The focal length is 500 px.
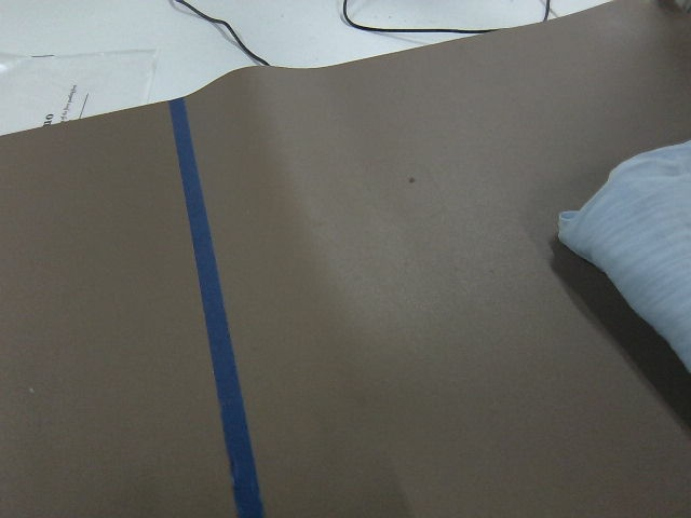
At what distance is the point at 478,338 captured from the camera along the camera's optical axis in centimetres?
23.1

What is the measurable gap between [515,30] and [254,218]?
243 mm

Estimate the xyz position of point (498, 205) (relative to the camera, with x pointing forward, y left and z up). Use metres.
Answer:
(0.274, -0.083, 0.031)

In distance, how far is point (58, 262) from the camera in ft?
0.85

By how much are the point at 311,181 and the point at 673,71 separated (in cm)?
25.7

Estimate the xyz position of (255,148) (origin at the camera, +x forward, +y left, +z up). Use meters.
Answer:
(0.301, 0.054, 0.068)

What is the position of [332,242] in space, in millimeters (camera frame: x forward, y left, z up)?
(262, 7, 10)

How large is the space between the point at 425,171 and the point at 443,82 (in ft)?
0.27

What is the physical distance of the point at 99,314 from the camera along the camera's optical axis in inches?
9.53

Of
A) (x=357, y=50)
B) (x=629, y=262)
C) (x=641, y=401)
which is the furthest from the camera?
(x=357, y=50)

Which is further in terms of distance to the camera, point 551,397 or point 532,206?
point 532,206

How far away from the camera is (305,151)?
300 mm

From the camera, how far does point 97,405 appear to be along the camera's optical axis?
21.7 centimetres

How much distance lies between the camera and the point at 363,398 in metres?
0.22

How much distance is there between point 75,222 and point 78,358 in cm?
8.3

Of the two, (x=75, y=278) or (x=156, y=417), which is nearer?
(x=156, y=417)

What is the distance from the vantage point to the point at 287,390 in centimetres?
21.9

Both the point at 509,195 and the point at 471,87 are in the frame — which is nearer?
the point at 509,195

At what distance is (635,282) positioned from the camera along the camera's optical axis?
0.23 meters

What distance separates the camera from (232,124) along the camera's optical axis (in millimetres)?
313

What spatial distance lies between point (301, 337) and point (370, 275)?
0.153ft

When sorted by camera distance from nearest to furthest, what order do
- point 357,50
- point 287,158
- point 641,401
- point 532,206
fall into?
point 641,401, point 532,206, point 287,158, point 357,50

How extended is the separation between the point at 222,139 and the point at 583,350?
22.9 cm
